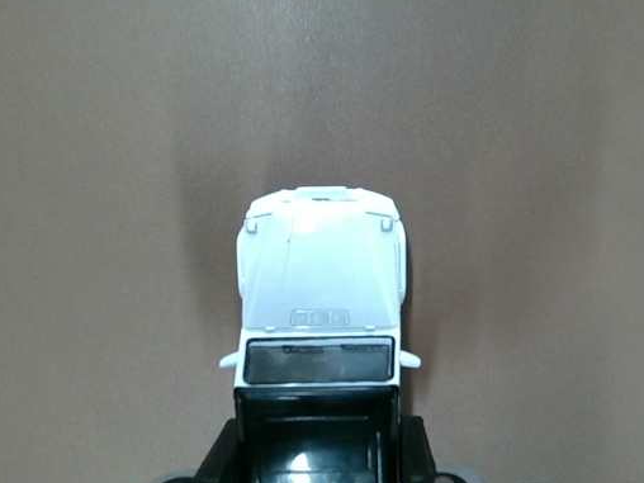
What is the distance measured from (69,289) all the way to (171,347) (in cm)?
4.1

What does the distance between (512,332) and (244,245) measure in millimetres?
98

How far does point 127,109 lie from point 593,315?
0.176 metres

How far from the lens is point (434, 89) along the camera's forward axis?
0.162 metres

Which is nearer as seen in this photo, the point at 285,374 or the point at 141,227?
the point at 285,374

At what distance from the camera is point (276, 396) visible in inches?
5.03

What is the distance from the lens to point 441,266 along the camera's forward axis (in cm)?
16.8

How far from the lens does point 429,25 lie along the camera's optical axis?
0.161 metres

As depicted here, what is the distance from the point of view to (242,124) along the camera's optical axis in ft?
0.552

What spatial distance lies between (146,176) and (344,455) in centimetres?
11.2

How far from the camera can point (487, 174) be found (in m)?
0.164

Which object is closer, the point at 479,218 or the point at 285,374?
the point at 285,374

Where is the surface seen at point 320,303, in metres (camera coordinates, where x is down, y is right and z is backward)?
(0.018, 0.000, -0.142)

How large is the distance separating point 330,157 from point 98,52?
0.276 ft

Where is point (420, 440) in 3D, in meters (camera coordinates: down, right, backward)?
(0.057, 0.028, -0.137)

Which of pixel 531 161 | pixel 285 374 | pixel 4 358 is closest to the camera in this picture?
pixel 285 374

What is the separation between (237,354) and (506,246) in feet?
0.316

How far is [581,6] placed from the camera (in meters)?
0.156

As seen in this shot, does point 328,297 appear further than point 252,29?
No

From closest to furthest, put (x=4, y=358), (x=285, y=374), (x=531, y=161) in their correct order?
(x=285, y=374), (x=531, y=161), (x=4, y=358)

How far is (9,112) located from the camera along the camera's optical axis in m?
0.174

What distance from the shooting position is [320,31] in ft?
0.535

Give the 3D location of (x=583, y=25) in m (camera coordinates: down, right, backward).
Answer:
(-0.071, 0.086, -0.157)
